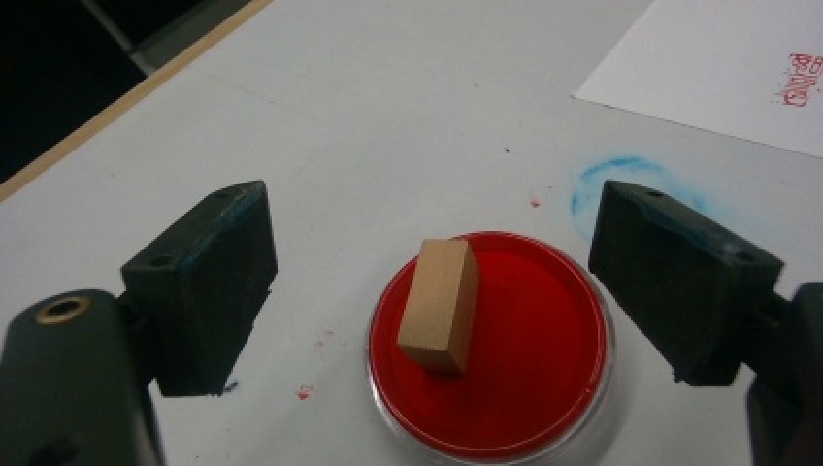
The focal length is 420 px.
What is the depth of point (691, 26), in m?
0.210
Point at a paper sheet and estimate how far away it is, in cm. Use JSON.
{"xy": [713, 66], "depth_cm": 19.0}
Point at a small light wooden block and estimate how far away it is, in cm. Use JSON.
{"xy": [437, 315], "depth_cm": 11.8}
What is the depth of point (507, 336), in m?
0.133
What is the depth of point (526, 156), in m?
0.193
